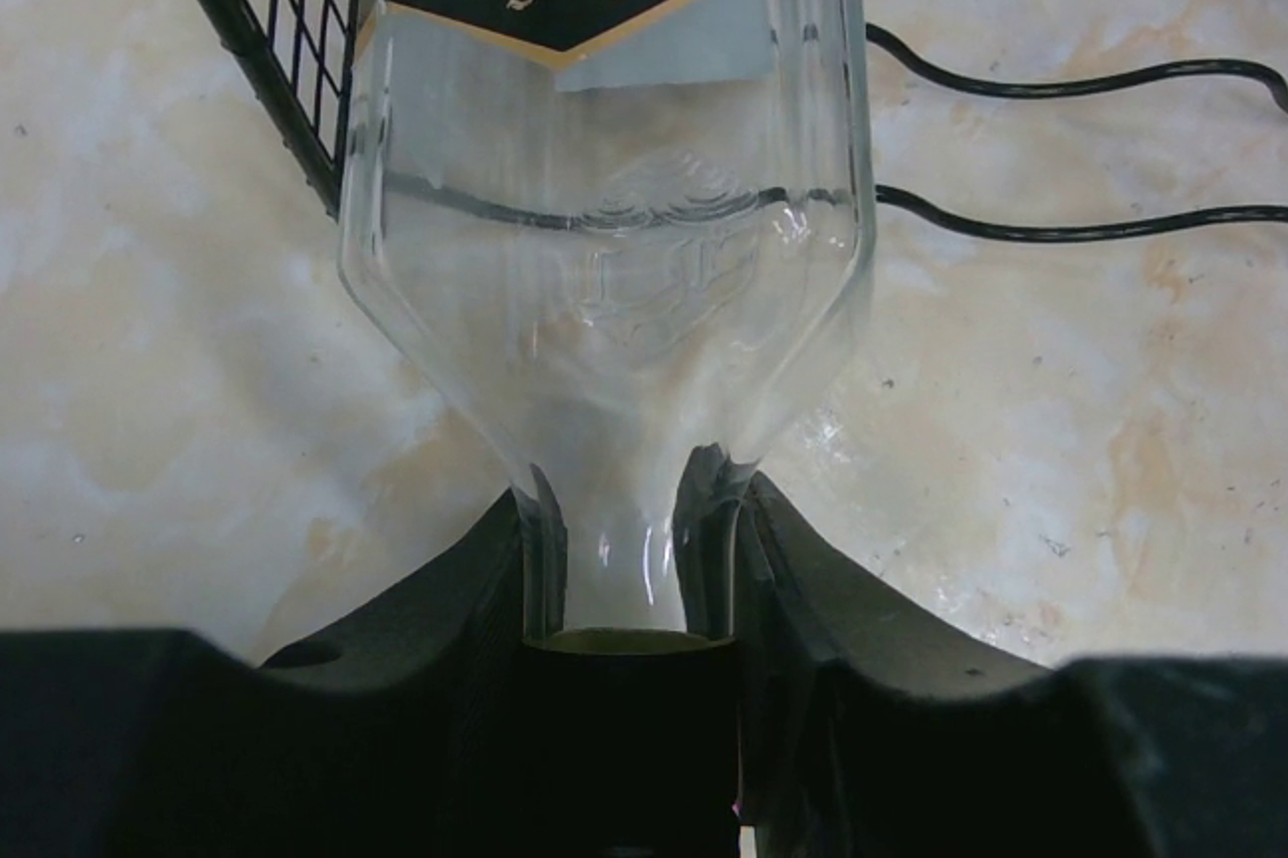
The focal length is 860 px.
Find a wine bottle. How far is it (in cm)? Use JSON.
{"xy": [612, 283], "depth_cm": 10.3}
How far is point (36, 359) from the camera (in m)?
0.159
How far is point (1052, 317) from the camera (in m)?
0.192
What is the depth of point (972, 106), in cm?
20.0
